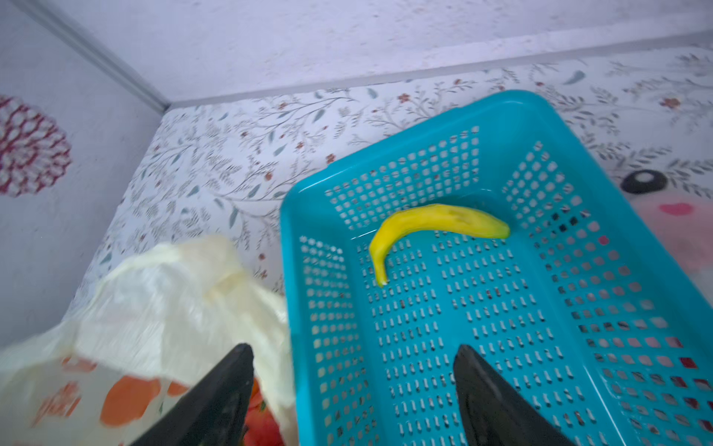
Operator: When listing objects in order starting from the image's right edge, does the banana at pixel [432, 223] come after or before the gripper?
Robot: before
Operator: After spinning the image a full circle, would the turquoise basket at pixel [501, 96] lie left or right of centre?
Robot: right
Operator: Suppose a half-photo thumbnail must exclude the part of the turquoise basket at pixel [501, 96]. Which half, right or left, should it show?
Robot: left
